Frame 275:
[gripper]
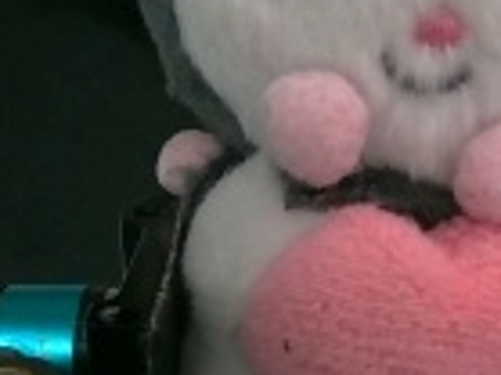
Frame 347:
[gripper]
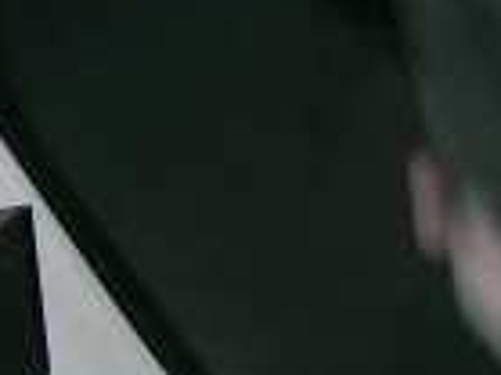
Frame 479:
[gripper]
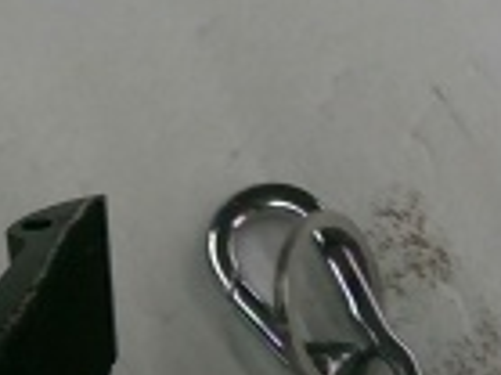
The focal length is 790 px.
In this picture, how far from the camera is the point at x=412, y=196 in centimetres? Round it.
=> around 15 cm
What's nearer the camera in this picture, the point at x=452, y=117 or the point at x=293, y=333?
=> the point at x=293, y=333
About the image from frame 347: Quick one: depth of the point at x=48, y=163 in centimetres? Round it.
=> around 30 cm
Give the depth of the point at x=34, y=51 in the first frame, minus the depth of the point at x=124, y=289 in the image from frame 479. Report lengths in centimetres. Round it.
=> 23 cm
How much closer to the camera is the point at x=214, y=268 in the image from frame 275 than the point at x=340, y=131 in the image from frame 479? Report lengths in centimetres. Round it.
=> 7 cm
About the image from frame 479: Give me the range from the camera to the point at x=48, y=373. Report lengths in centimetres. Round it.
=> around 8 cm
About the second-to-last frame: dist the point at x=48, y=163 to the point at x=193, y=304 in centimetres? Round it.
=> around 9 cm
